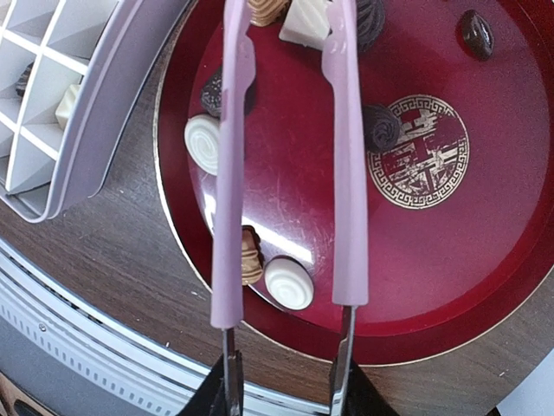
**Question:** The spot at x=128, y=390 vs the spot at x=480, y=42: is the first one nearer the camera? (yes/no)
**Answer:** No.

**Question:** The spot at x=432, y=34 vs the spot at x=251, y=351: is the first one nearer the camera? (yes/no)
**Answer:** Yes.

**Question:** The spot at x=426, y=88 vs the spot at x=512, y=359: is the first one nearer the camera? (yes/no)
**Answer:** Yes.

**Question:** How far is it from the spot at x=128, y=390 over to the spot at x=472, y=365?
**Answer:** Approximately 14.3 inches.

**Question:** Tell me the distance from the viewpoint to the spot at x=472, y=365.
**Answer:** Approximately 8.9 inches.

